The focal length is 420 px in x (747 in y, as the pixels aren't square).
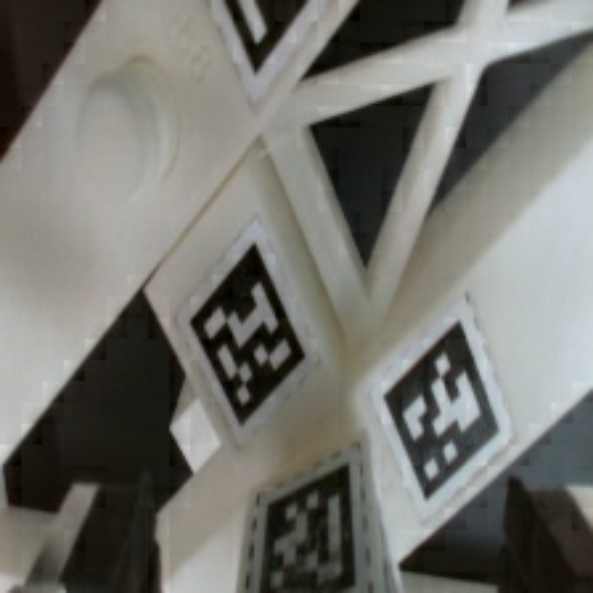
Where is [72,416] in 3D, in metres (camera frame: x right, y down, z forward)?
(-0.128, 0.040, 0.236)

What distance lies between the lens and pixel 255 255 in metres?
0.097

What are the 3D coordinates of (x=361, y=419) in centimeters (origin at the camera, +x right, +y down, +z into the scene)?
(1.5, 1.8, 10.5)

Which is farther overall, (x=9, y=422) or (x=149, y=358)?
(x=149, y=358)

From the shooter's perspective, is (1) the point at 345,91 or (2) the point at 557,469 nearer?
(1) the point at 345,91

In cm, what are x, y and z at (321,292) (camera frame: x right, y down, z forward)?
(0.5, 0.0, 10.4)

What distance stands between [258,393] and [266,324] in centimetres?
1.1

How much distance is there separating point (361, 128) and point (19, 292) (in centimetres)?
13.5

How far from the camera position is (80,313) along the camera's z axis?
10.2 centimetres

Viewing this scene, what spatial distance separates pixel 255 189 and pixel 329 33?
25 millimetres

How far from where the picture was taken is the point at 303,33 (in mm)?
85

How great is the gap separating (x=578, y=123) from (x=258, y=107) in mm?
70

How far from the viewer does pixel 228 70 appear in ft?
0.290

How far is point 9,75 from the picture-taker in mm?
201

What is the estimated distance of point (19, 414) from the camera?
0.109 m

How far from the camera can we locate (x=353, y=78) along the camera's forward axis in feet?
0.306

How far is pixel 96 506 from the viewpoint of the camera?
0.076m

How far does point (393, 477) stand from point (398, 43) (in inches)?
4.45

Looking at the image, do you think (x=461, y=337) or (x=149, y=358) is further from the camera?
(x=149, y=358)

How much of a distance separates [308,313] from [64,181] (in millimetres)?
58

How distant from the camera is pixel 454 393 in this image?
10.2 centimetres
